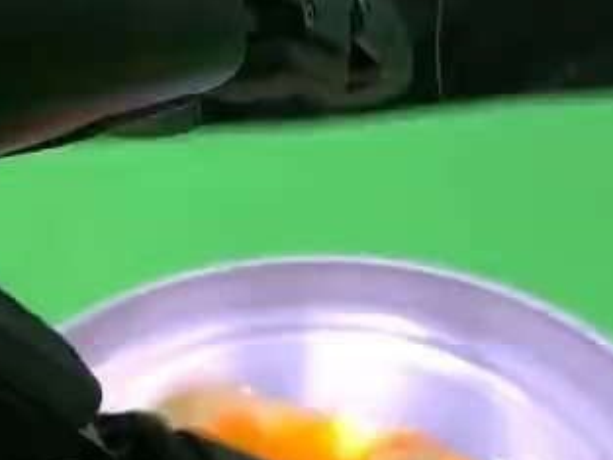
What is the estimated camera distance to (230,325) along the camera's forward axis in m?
0.26

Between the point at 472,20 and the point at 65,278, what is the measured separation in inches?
22.51

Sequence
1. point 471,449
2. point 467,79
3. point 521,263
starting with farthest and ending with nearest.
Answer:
point 467,79 → point 521,263 → point 471,449

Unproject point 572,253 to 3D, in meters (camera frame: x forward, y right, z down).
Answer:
(0.315, 0.106, 0.010)

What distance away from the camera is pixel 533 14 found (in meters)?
0.78

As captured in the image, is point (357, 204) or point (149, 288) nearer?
point (149, 288)

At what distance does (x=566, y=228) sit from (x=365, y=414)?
0.15 meters

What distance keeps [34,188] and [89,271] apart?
112 millimetres

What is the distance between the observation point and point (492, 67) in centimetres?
80.0

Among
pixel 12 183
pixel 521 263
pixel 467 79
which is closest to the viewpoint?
pixel 521 263

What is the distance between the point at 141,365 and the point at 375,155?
0.21m

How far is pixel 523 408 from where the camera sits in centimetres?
22.7

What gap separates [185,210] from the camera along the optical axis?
14.94 inches

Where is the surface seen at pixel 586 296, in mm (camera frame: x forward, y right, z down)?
(287, 102, 25)

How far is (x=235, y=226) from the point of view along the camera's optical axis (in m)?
0.36

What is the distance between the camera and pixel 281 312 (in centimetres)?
26.8

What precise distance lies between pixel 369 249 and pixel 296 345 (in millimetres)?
84

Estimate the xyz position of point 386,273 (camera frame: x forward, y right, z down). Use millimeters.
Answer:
(264, 27, 15)

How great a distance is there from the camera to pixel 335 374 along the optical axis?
0.25 metres

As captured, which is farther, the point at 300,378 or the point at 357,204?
the point at 357,204

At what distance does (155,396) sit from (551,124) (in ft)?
0.98

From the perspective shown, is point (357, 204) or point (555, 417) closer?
point (555, 417)

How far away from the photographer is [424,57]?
0.79 m
